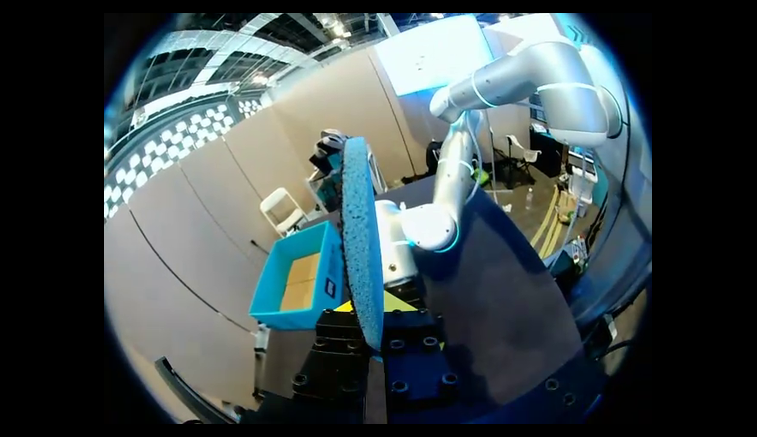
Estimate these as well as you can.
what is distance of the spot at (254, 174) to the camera 6.2 ft
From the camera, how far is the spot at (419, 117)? 5.8 ft
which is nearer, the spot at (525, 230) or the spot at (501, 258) the spot at (501, 258)
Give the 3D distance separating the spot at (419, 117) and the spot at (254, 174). 7.0 ft
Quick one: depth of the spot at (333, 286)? 1.8 ft
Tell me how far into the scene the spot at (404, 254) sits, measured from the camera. 1.2 ft
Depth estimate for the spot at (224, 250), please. 4.4 ft
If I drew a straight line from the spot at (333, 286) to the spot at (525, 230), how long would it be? 5.3 ft
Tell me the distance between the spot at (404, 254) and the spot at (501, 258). 1.1 ft
